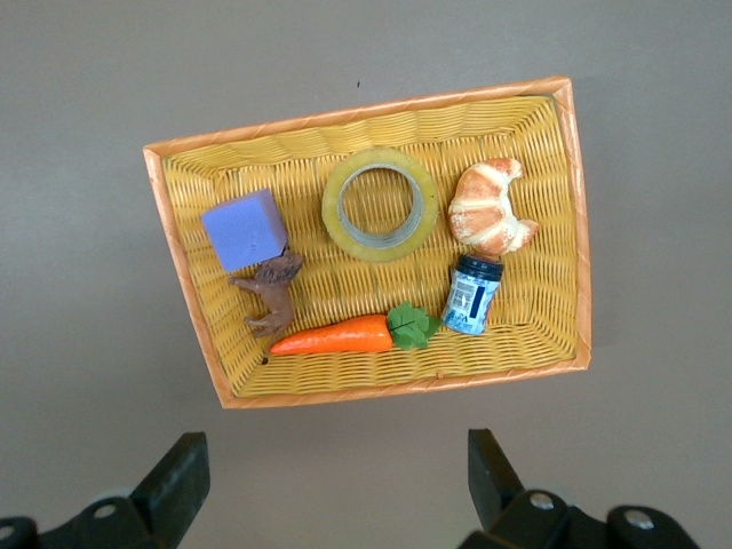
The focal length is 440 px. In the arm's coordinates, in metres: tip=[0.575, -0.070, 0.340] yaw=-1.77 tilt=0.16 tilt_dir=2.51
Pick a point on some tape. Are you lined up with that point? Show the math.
Tape: pixel (380, 248)
Where the gripper would land: (373, 261)
Offset right in the image ≈ 0.006 m
Offset up in the image ≈ 0.014 m
Image right, in the arm's axes = (cos(yaw), sin(yaw)) = (cos(-1.77), sin(-1.77)) = (-0.198, -0.980)
Image up, in the arm's axes = (-sin(yaw), cos(yaw)) = (0.980, -0.198)
Move = offset right × image right + offset up × image up = 0.006 × (-0.198, -0.980) + 0.014 × (0.980, -0.198) = (0.013, -0.009) m
Target = tip + move = (0.575, -0.070) + (0.013, -0.009) = (0.588, -0.079) m
Length of the move = √(0.013² + (-0.009)²) = 0.016 m
Lined up (within 0.02 m)? 0.016 < 0.02, so yes
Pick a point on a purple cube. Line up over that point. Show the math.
Purple cube: pixel (245, 228)
Where the gripper would land: (373, 261)
Offset right in the image ≈ -0.121 m
Offset up in the image ≈ 0.038 m
Image right, in the arm's axes = (cos(yaw), sin(yaw)) = (cos(-1.77), sin(-1.77)) = (-0.198, -0.980)
Image up, in the arm's axes = (-sin(yaw), cos(yaw)) = (0.980, -0.198)
Move = offset right × image right + offset up × image up = -0.121 × (-0.198, -0.980) + 0.038 × (0.980, -0.198) = (0.061, 0.111) m
Target = tip + move = (0.575, -0.070) + (0.061, 0.111) = (0.636, 0.041) m
Length of the move = √(0.061² + 0.111²) = 0.127 m
Lined up already (within 0.02 m)? 0.127 ≥ 0.02, so no
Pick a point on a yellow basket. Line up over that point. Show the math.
Yellow basket: pixel (538, 334)
Where the gripper would land: (373, 261)
Offset right in the image ≈ 0.178 m
Offset up in the image ≈ -0.089 m
Image right, in the arm's axes = (cos(yaw), sin(yaw)) = (cos(-1.77), sin(-1.77)) = (-0.198, -0.980)
Image up, in the arm's axes = (-sin(yaw), cos(yaw)) = (0.980, -0.198)
Move = offset right × image right + offset up × image up = 0.178 × (-0.198, -0.980) + (-0.089) × (0.980, -0.198) = (-0.122, -0.157) m
Target = tip + move = (0.575, -0.070) + (-0.122, -0.157) = (0.453, -0.227) m
Length of the move = √((-0.122)² + (-0.157)²) = 0.199 m
Lined up already (within 0.02 m)? 0.199 ≥ 0.02, so no
